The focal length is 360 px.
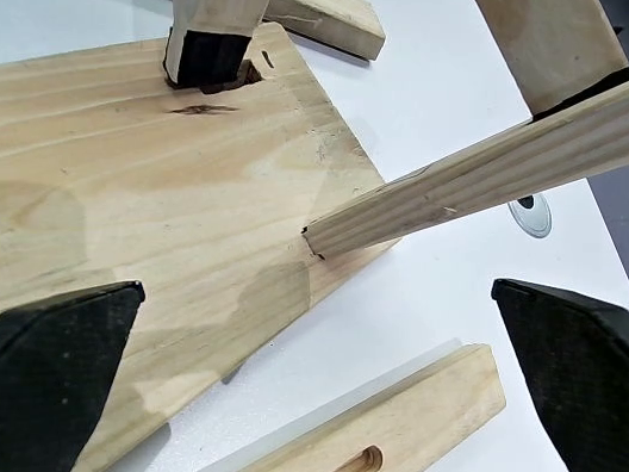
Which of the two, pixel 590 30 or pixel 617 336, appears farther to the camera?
pixel 590 30

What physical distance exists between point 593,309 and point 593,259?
0.364 metres

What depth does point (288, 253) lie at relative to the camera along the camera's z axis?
17.0 centimetres

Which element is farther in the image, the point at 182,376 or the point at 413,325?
the point at 413,325

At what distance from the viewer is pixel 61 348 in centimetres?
6.5

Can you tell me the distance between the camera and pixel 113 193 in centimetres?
14.5

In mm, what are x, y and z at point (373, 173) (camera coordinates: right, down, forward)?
(35, -36, 217)

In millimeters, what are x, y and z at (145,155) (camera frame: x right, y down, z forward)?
(-72, -34, 158)

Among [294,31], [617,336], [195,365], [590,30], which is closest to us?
[617,336]

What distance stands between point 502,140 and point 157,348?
0.134 meters

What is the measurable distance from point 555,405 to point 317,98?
0.632 feet

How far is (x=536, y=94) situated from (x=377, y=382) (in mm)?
150

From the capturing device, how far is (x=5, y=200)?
0.128 metres

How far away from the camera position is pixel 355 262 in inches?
7.38

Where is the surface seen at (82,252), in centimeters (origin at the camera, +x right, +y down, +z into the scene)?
(-8.5, 0.6, 13.2)

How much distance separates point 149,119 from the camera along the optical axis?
0.542ft

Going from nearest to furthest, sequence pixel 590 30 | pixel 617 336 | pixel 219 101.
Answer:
pixel 617 336
pixel 590 30
pixel 219 101

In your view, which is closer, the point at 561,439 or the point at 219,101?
the point at 561,439

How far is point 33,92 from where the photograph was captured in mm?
147

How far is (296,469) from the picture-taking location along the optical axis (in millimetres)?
142

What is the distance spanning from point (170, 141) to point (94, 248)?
0.059 m

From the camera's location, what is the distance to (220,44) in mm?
169

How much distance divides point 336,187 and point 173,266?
0.097 metres
